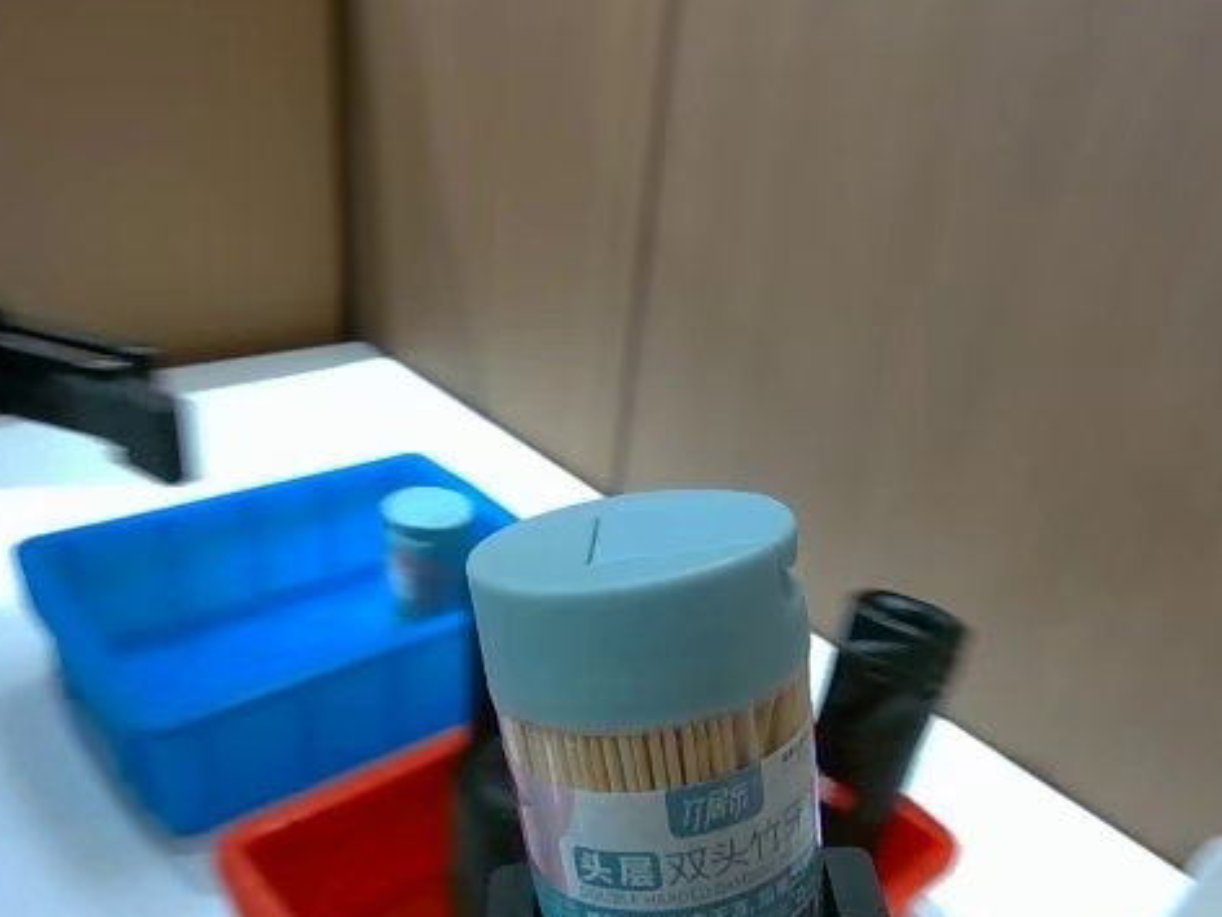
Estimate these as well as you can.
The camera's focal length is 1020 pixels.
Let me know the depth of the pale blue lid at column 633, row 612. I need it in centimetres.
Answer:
12.1 centimeters
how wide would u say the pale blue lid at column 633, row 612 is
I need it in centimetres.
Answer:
4.2 centimeters
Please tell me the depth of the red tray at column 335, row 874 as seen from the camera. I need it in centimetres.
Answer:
40.3 centimeters
